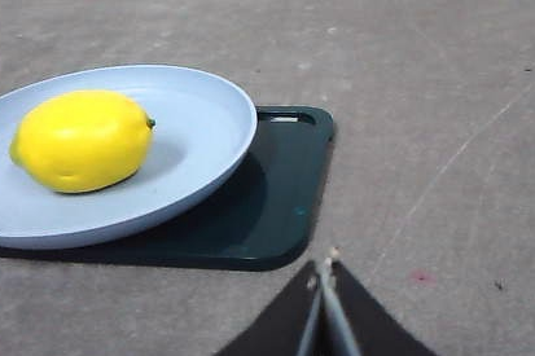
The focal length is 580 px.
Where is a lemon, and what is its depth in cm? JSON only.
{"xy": [83, 141], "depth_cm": 32.1}
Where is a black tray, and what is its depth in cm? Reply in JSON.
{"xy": [253, 225], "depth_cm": 32.6}
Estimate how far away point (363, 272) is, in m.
0.30
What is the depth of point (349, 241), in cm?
32.0
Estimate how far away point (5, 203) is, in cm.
34.2
